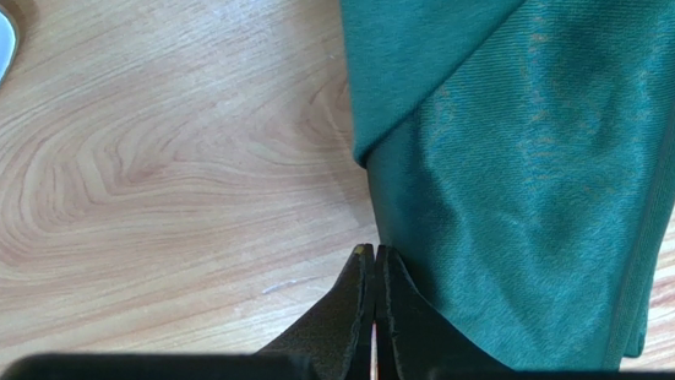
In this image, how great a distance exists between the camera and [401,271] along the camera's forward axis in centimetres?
12.1

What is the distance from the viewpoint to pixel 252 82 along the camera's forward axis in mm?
136

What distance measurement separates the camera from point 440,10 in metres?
0.122

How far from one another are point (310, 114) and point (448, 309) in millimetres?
71

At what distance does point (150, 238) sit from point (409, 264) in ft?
0.261

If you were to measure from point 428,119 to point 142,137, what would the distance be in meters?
0.077

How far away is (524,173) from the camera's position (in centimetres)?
14.2

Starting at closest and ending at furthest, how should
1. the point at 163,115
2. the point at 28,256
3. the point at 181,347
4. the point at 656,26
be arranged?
1. the point at 656,26
2. the point at 163,115
3. the point at 28,256
4. the point at 181,347

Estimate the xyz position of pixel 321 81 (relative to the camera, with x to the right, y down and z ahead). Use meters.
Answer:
(-0.004, -0.028, 0.136)

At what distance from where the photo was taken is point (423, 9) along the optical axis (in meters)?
0.122

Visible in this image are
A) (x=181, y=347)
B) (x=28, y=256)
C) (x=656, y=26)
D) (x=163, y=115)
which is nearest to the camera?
(x=656, y=26)

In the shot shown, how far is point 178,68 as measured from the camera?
13.5cm

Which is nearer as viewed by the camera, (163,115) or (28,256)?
(163,115)

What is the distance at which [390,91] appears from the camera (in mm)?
132

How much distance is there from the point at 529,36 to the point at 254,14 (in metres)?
0.067

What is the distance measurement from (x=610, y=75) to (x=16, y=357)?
21.7 centimetres

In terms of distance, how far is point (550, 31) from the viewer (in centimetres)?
12.5

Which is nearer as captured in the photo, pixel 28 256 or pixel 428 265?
pixel 428 265

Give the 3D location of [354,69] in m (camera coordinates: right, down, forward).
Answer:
(0.004, -0.029, 0.129)

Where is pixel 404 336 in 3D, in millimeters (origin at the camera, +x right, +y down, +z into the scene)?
(11, 23, 84)

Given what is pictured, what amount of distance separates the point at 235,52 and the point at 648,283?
0.487 ft

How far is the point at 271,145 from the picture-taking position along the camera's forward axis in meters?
0.147

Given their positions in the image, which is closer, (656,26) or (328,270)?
(656,26)
